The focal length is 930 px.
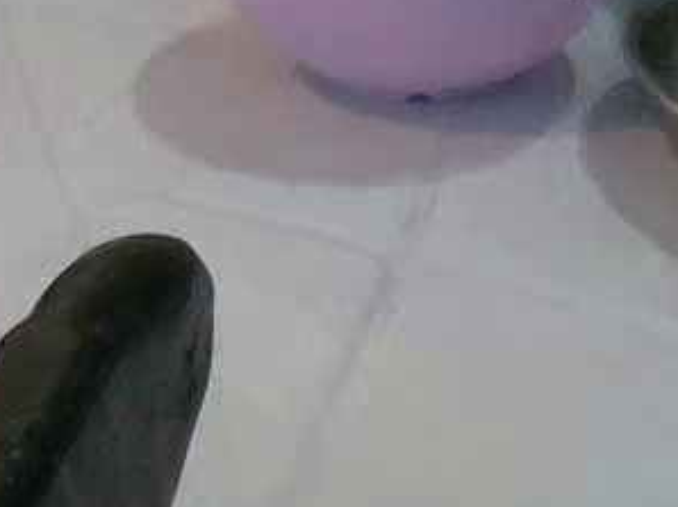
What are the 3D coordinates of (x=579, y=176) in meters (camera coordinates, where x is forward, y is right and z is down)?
(0.261, 0.069, -0.022)

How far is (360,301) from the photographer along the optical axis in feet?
0.72

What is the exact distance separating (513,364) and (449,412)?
0.066 ft

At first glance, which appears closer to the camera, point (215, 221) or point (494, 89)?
point (215, 221)

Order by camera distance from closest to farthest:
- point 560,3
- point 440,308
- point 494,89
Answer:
point 440,308
point 560,3
point 494,89

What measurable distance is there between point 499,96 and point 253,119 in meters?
0.08

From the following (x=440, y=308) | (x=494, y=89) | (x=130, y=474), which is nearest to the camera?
(x=130, y=474)

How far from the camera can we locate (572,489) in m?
0.17

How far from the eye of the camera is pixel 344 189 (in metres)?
0.26

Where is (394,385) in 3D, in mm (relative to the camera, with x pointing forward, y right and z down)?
(196, 12, 28)

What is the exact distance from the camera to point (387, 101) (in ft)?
1.00

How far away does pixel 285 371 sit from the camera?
0.661 feet

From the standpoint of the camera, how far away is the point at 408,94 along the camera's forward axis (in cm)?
29.2

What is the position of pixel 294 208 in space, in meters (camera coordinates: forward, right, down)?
(0.255, -0.012, -0.012)

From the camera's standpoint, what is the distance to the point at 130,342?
0.263ft

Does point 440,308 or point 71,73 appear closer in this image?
point 440,308

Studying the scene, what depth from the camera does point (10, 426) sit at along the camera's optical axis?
2.62 inches

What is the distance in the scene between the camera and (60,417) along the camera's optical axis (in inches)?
2.68

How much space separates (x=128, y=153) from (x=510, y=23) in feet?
0.39

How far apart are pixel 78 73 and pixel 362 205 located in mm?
134

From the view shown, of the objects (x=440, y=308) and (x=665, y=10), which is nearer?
(x=440, y=308)

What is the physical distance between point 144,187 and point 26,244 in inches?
1.42

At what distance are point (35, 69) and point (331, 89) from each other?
0.11m
